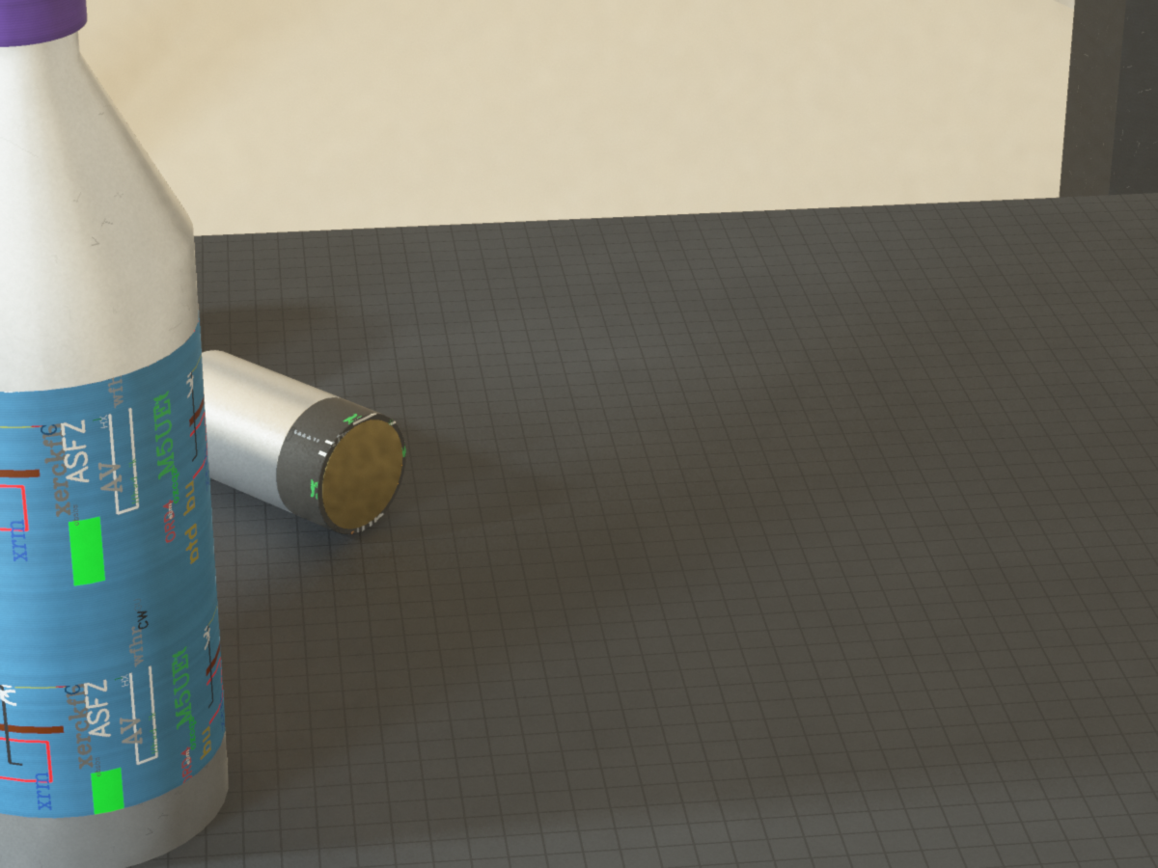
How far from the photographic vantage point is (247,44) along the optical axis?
351.6 centimetres

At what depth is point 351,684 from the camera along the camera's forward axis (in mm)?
680

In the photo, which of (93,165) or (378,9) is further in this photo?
(378,9)

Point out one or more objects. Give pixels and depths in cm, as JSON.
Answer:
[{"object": "battery", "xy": [299, 446], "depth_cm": 73.4}]

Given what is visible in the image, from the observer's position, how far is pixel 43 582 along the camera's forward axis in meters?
0.578

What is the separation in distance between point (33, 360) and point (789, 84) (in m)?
2.881

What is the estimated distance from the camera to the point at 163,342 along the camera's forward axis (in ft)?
1.876

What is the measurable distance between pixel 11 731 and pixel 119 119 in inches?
5.11

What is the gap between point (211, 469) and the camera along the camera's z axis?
0.758 m

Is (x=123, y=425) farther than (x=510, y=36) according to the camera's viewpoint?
No

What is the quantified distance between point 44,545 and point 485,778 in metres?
0.124

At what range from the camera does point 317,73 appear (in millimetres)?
3420

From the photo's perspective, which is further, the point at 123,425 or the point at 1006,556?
the point at 1006,556

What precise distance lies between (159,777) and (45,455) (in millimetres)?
83

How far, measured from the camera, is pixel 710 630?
703 millimetres

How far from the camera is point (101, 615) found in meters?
0.585

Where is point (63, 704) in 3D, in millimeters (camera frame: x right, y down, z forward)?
(-107, 56, 591)

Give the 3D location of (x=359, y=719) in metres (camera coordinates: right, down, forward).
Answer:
(-0.051, 0.067, 0.666)
